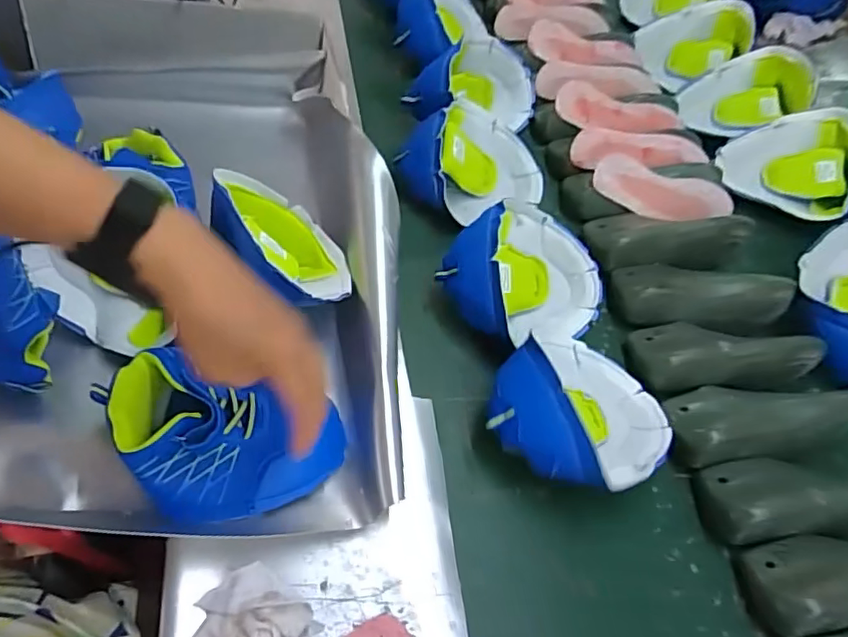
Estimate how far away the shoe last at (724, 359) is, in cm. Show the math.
Edges: (626, 363), (825, 348)
Actual size: about 23.5 cm
Apparent size = sqrt((825 - 626)^2 + (363 - 348)^2) = 200 px
Focal length: about 560 px
Depth = focal length * actual size / apparent size = 560 * 23.5 / 200 = 65.8 cm
